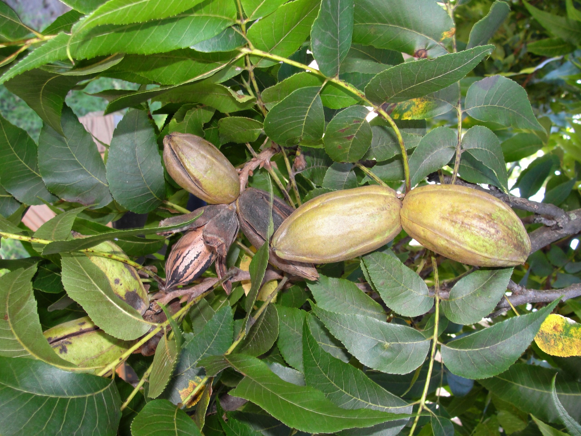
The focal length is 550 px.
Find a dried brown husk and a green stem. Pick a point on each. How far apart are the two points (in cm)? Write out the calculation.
Dried brown husk: at (259, 227), depth ≈ 20.9 cm
Green stem: at (352, 91), depth ≈ 19.7 cm
Offset across the image ≈ 5.9 cm
Depth offset = 20.9 - 19.7 = 1.2 cm
Distance = sqrt(offset across the image^2 + depth offset^2) = sqrt(5.9^2 + 1.2^2) = 6.0 cm
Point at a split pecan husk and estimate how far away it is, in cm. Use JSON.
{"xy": [201, 245], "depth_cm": 21.0}
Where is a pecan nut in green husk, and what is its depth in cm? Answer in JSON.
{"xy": [339, 225], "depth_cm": 18.9}
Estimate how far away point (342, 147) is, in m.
0.210
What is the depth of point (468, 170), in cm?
22.7
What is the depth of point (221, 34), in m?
0.191
